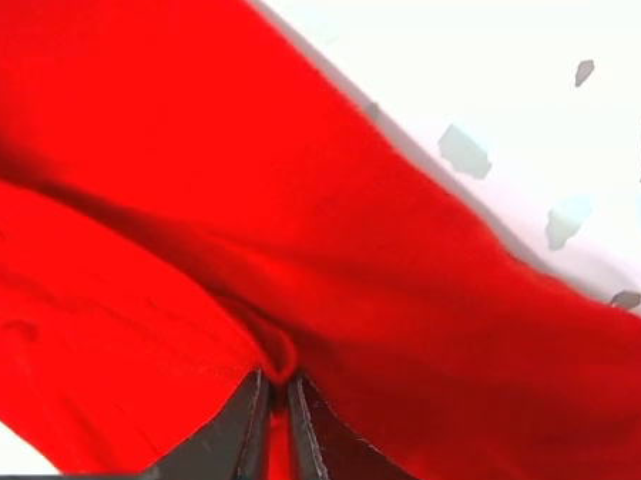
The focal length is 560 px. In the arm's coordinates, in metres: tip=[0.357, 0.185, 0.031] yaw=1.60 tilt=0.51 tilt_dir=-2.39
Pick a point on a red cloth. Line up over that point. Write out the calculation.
Red cloth: pixel (94, 194)
Going straight down, the gripper lands at: (281, 375)
Error right in the picture: about -0.059 m
Error up in the picture: about 0.042 m
Picture right, in the arm's axes = (cos(yaw), sin(yaw)) = (cos(1.60), sin(1.60)) = (-0.029, 1.000)
Picture up, in the arm's axes = (-sin(yaw), cos(yaw)) = (-1.000, -0.029)
Move = error right * picture right + error up * picture up = -0.059 * (-0.029, 1.000) + 0.042 * (-1.000, -0.029) = (-0.040, -0.060) m
Target = tip + move = (0.357, 0.185) + (-0.040, -0.060) = (0.317, 0.125) m
Length of the move = sqrt((-0.040)^2 + (-0.060)^2) = 0.072 m
Lined up already (within 0.02 m)? 0.072 >= 0.02, so no
